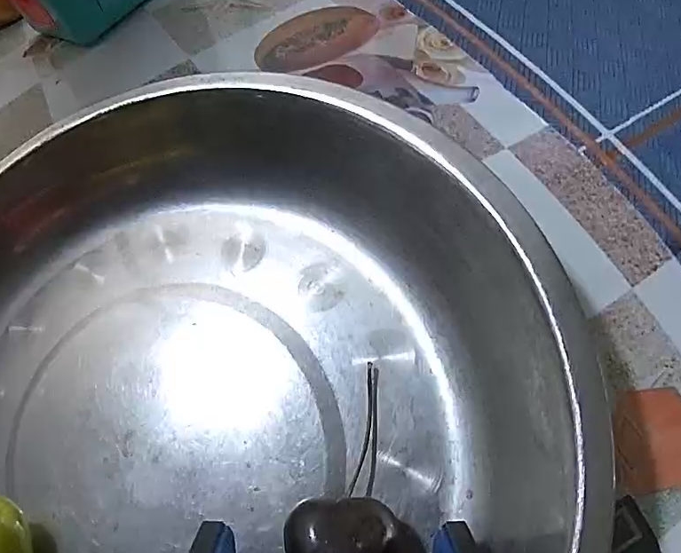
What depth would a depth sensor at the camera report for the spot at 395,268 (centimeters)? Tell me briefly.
The estimated depth of the spot at 395,268 from the camera is 15.3 centimetres.
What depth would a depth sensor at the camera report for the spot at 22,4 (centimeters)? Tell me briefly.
The estimated depth of the spot at 22,4 from the camera is 23.0 centimetres.
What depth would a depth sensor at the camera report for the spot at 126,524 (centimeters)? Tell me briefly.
The estimated depth of the spot at 126,524 from the camera is 13.6 centimetres.
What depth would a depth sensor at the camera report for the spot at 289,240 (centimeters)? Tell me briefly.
The estimated depth of the spot at 289,240 from the camera is 16.6 centimetres.
